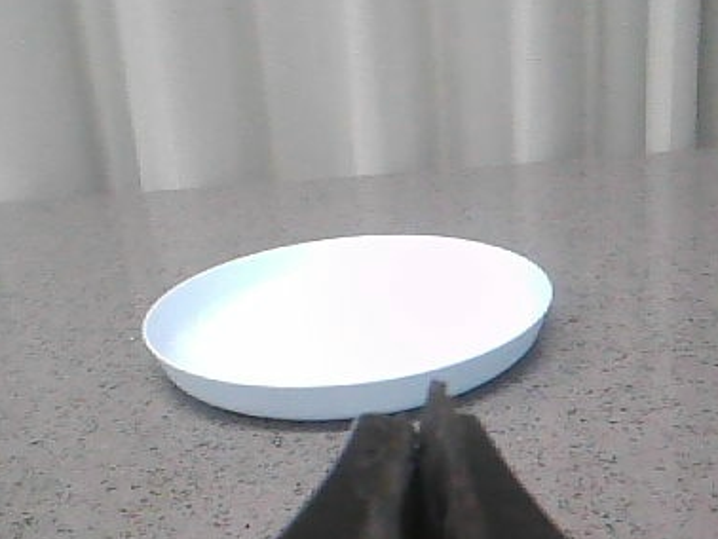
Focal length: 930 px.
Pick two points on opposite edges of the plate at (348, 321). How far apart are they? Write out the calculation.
Physical size: about 17.4 cm
Edges: (152, 355), (551, 298)
Size in pixels = sqrt((551 - 152)^2 + (355 - 298)^2) = 403 px
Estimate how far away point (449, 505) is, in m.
0.095
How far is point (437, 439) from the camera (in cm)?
11.2
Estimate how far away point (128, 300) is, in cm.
50.7
